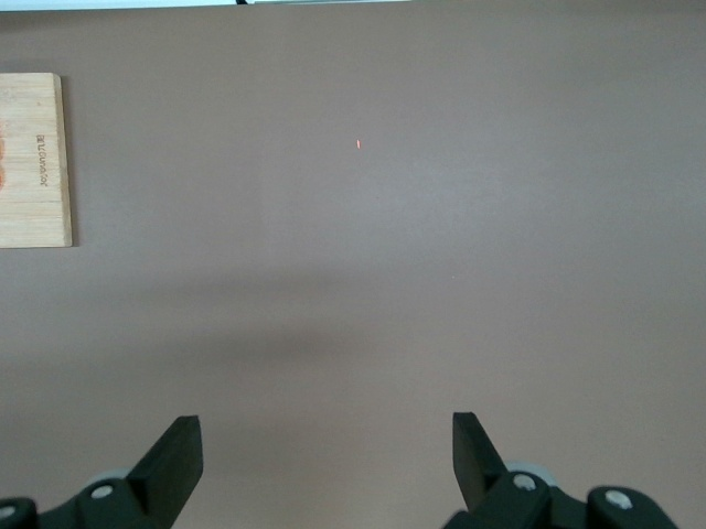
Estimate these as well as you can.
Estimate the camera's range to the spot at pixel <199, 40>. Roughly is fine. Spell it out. Fifty-eight centimetres
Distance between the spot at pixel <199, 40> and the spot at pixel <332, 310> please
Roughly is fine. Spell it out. Forty-two centimetres
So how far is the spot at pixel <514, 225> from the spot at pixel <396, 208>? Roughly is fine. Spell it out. Seventeen centimetres
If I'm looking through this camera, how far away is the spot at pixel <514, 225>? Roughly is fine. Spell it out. Sixty centimetres
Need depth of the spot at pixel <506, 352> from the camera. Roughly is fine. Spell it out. Sixty-one centimetres
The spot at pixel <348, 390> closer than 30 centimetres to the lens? No
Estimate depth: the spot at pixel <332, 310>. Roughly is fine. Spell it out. Sixty-one centimetres
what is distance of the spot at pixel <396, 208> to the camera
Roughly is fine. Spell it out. Sixty centimetres
